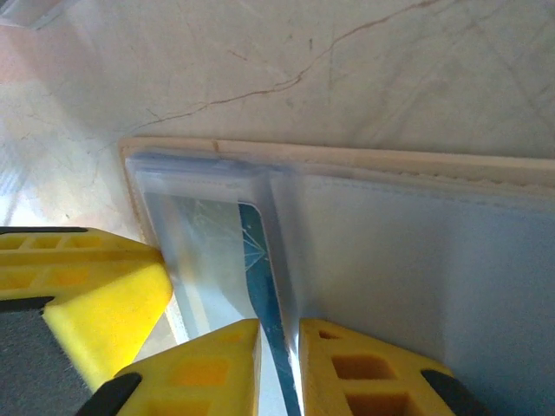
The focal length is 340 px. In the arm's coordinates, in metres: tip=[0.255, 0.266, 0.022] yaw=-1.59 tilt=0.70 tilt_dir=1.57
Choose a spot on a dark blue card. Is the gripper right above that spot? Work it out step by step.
Dark blue card: pixel (257, 260)
Where the gripper would land: (287, 329)
Gap right in the image ≈ -0.010 m
Gap up in the image ≈ 0.019 m
Image right, in the arm's axes = (cos(yaw), sin(yaw)) = (cos(-1.59), sin(-1.59)) = (-0.019, -1.000)
Image up, in the arm's axes = (-sin(yaw), cos(yaw)) = (1.000, -0.019)
Move = gap right × image right + gap up × image up = -0.010 × (-0.019, -1.000) + 0.019 × (1.000, -0.019) = (0.019, 0.010) m
Goal = tip + move = (0.255, 0.266) + (0.019, 0.010) = (0.274, 0.276) m
Distance to move = √(0.019² + 0.010²) = 0.021 m
Lined up (within 0.02 m)? 0.021 ≥ 0.02, so no
